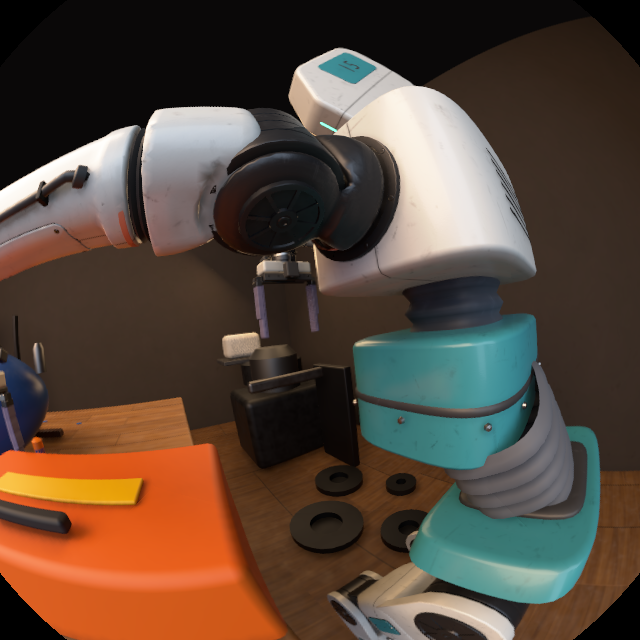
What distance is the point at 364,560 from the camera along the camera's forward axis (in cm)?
65.6

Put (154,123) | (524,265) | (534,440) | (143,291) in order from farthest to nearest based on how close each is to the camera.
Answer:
(143,291)
(524,265)
(534,440)
(154,123)

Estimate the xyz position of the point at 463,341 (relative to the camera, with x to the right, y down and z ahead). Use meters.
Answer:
(0.105, 0.016, 0.158)

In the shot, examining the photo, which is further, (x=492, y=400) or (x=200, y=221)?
(x=492, y=400)

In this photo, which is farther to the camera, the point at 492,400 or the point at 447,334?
the point at 447,334

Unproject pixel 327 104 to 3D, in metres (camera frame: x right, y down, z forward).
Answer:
(0.010, -0.294, 0.244)

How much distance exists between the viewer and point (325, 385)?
163.4cm

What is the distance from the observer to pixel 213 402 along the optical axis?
2479 millimetres

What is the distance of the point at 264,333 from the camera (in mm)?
542

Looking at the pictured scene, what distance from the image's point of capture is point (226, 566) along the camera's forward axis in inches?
3.30

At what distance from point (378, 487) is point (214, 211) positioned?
60.87 inches

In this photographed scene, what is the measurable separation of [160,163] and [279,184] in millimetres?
62

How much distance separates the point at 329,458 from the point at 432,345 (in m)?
1.766

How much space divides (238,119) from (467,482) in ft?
1.070

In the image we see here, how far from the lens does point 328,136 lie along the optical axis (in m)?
0.153

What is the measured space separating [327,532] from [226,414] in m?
2.014

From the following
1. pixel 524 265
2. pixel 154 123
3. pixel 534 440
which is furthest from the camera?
pixel 524 265

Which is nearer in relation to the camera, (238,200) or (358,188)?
(238,200)

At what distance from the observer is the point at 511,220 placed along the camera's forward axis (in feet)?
0.472

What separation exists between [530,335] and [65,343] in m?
3.172

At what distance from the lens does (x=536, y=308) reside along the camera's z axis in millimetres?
930

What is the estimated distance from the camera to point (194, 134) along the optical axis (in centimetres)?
8.5

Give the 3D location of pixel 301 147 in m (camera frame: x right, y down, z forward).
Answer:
(-0.010, -0.091, 0.107)
